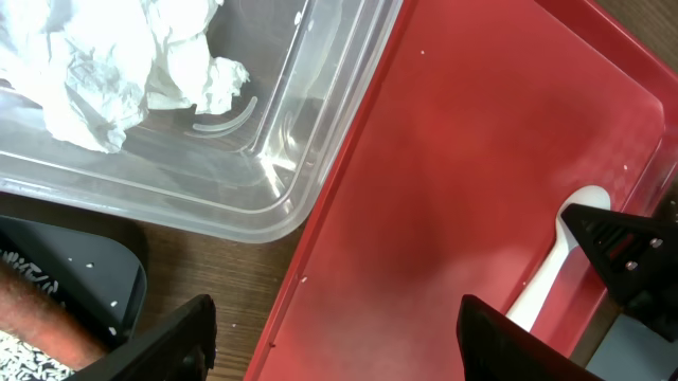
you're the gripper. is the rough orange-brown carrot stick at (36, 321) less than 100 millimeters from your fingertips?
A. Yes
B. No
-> B.
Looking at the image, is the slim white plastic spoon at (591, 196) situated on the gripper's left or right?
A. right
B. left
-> A.
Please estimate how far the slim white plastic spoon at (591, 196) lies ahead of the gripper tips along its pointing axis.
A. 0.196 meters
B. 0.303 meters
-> A.
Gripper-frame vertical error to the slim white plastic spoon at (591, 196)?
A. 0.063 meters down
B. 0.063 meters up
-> A.
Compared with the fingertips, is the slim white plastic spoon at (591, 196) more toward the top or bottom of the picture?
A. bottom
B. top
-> B.
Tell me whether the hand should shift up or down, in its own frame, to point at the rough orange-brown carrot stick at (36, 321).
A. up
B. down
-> B.
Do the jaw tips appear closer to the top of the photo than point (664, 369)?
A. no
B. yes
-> B.
